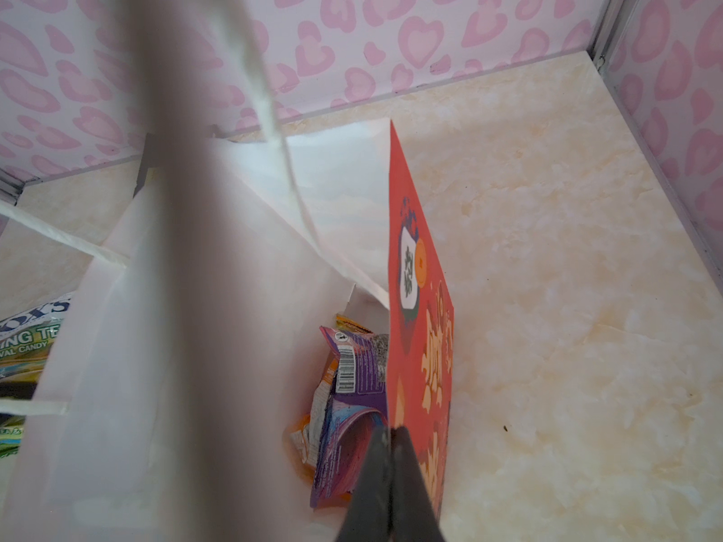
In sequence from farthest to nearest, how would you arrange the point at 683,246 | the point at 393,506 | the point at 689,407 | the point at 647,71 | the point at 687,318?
the point at 647,71
the point at 683,246
the point at 687,318
the point at 689,407
the point at 393,506

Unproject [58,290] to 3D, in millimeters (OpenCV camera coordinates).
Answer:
(-496, 30, 548)

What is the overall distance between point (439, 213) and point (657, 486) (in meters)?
0.345

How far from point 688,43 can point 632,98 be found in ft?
0.343

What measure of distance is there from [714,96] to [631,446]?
1.287 feet

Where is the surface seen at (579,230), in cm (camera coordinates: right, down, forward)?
(27.3, -4.8, 35.8)

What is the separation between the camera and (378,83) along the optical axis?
54.7 centimetres

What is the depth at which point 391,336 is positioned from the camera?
0.072 meters

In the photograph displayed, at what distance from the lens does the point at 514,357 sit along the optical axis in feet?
1.062

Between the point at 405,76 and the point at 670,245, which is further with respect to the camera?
the point at 405,76

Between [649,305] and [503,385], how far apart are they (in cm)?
18.1

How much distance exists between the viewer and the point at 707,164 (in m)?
0.344

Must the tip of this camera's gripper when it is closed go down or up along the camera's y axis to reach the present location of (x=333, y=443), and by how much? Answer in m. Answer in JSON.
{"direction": "down", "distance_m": 0.037}

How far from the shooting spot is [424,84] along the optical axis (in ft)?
1.783

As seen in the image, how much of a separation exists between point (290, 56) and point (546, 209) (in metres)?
0.457

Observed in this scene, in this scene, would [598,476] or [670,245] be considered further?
[670,245]

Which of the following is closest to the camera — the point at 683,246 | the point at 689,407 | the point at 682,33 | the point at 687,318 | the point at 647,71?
the point at 689,407

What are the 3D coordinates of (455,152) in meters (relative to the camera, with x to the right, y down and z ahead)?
(0.145, -0.169, 0.451)

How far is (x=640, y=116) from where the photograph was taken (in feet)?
1.430

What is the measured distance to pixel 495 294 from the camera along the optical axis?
355 millimetres

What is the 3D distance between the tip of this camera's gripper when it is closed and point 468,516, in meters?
0.271

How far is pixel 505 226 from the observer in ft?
1.264

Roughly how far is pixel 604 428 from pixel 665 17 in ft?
1.648

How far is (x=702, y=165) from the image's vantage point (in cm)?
35.1

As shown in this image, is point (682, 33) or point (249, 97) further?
point (249, 97)

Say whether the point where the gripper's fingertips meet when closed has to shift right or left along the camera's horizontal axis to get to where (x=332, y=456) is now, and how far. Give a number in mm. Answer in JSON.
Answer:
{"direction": "left", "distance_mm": 22}

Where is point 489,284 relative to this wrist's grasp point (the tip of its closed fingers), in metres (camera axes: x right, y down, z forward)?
(0.151, -0.035, 0.268)
